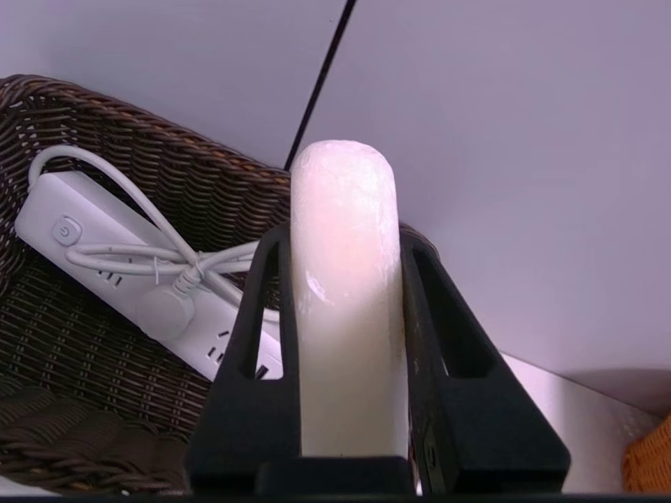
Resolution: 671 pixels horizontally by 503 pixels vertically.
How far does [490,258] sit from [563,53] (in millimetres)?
155

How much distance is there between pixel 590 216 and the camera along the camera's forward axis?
0.880ft

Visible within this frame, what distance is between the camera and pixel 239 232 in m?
0.33

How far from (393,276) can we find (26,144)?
10.54 inches

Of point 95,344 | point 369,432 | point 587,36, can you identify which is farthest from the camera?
point 95,344

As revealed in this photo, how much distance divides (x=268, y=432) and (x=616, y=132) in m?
0.21

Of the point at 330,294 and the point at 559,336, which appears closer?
the point at 330,294

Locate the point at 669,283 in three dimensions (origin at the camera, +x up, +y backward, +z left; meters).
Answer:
(-0.021, -0.299, -0.213)

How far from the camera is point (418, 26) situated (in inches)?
7.80

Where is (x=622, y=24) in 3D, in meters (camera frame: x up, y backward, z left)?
(0.087, -0.180, -0.110)

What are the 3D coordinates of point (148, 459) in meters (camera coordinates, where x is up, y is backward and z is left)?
(-0.105, -0.220, 0.095)

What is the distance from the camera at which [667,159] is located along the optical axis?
226 mm

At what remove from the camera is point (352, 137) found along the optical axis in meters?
0.26

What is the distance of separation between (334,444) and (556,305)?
0.861 ft

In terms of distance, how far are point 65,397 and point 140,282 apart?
0.298ft

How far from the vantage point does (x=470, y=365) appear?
0.12 m

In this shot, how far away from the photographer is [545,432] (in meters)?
0.10

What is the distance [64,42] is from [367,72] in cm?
18.0

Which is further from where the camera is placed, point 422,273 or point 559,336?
point 559,336

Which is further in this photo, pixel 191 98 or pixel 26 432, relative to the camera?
pixel 191 98

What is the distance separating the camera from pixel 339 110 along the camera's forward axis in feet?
0.81

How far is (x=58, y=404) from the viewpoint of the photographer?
0.25m

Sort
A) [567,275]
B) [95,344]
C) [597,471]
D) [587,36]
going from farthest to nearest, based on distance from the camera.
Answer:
[597,471] > [567,275] > [95,344] > [587,36]
